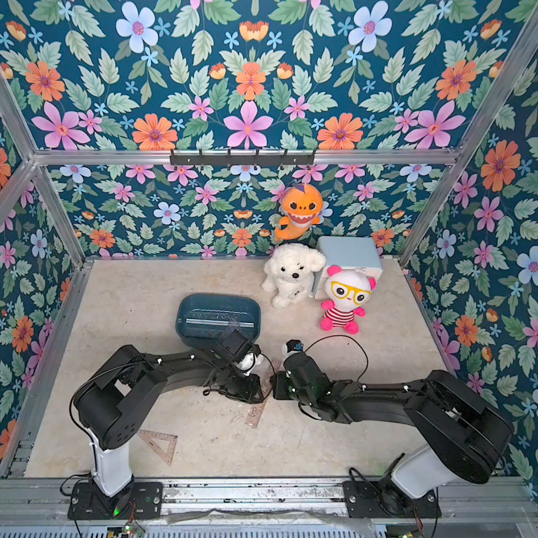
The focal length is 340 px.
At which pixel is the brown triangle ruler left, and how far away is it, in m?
(148, 436), 0.847 m
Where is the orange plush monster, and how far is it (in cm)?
(302, 204), 98.6 cm
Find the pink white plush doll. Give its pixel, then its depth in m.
(349, 292), 0.943 m
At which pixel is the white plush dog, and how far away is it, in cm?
(290, 269), 96.7 cm
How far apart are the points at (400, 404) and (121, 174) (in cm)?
91.6
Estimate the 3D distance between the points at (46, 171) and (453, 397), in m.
1.116
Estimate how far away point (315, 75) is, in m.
0.809
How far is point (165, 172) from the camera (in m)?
1.010
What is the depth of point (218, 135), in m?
0.923
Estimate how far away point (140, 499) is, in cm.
75.1
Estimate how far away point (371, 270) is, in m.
0.991
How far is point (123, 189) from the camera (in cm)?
105.3
